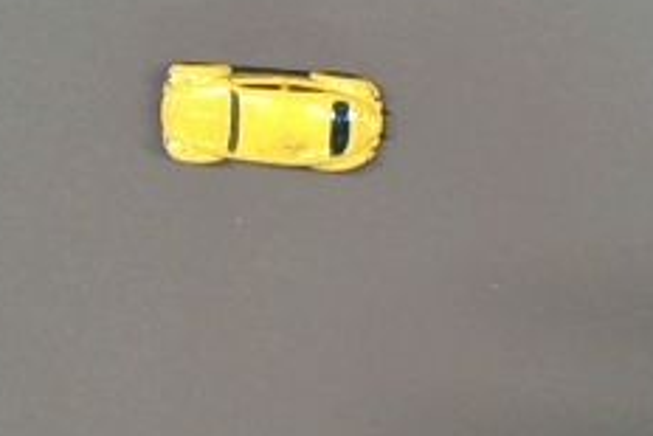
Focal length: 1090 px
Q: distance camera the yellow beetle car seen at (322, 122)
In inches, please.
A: 19.9in
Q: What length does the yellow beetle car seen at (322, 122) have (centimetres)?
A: 10.4cm
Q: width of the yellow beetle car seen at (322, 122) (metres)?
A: 0.043m
